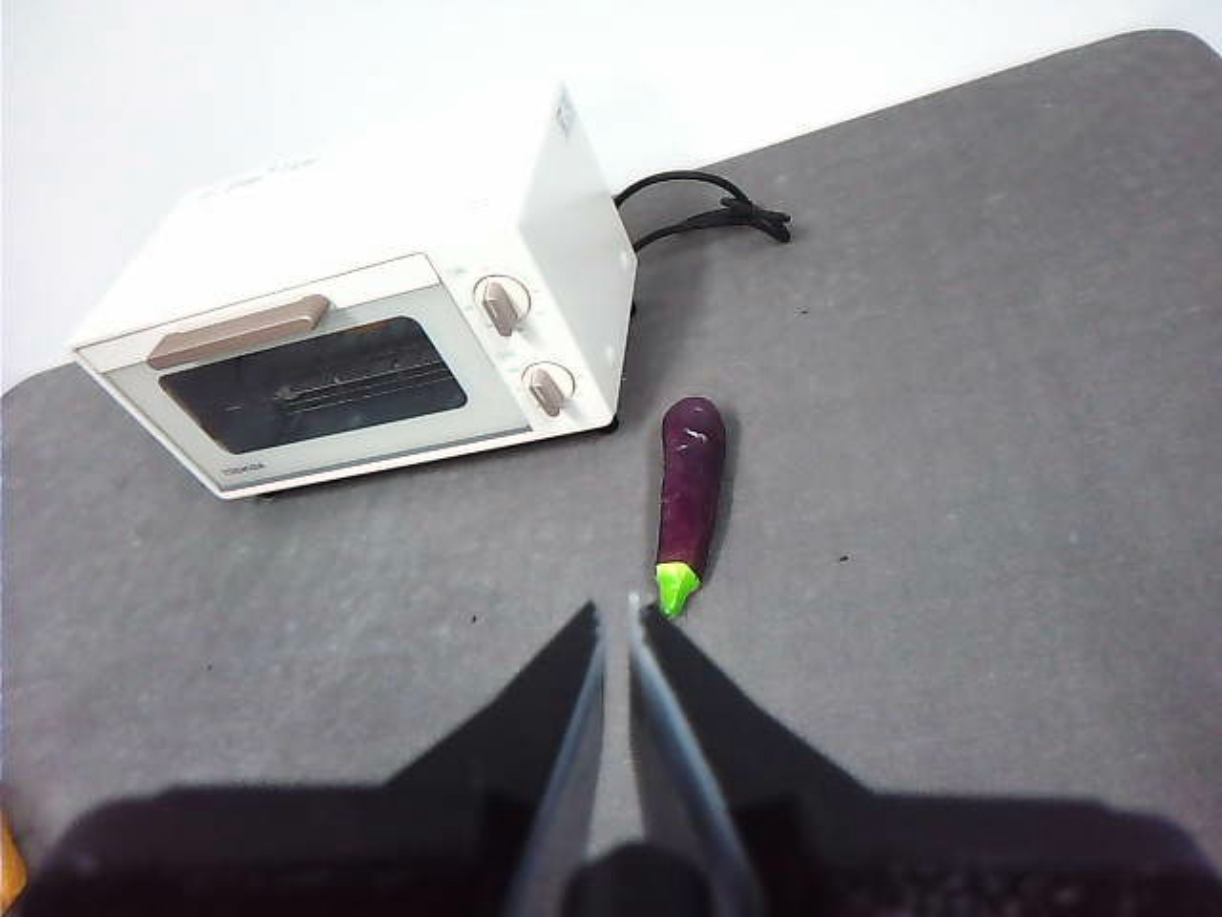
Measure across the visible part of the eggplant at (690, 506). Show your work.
True size ≈ 3.9 cm
Edge pixels: (660, 505), (719, 508)
Size in the image = √((719 - 660)² + (508 - 505)²) = 59 px
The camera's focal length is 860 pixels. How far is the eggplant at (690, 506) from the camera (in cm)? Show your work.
Distance from the camera = focal length × true size / size in the image = 860 × 3.9 / 59 = 56.8 cm
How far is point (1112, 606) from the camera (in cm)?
44.1
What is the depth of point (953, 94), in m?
0.825
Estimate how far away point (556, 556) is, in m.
0.594
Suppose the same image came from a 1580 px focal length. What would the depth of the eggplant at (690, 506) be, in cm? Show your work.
Distance from the camera = focal length × true size / size in the image = 1580 × 3.9 / 59 = 104.4 cm
